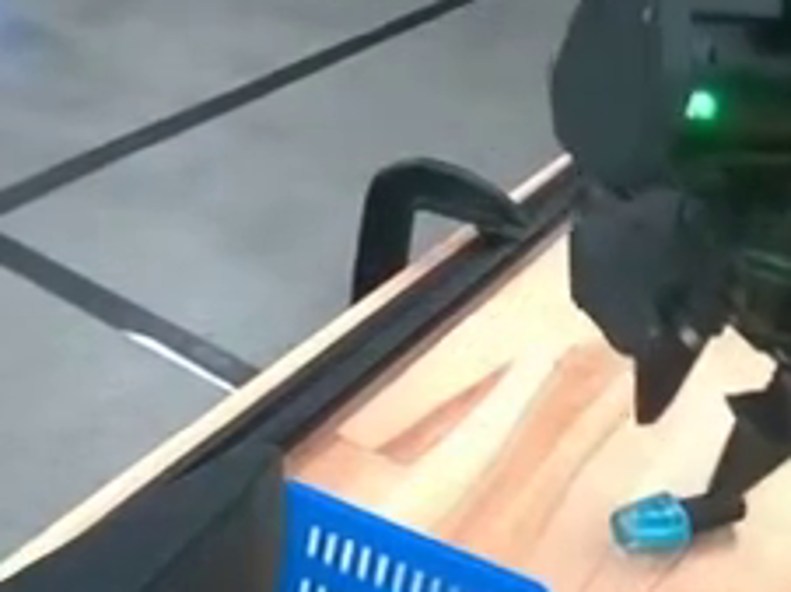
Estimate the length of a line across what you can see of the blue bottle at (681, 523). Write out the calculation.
Physical size ≈ 5.6 cm
Edge pixels: (610, 523), (733, 523)
Size in pixels = 733 − 610 = 123 px
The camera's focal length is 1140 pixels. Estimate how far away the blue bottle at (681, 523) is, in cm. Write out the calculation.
Distance = focal length × physical size / size in pixels = 1140 × 5.6 / 123 = 51.9 cm
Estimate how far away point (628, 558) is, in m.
0.496
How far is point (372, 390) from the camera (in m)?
0.566
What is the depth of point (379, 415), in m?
0.552
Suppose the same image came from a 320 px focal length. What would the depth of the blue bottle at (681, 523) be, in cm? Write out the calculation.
Distance = focal length × physical size / size in pixels = 320 × 5.6 / 123 = 14.6 cm
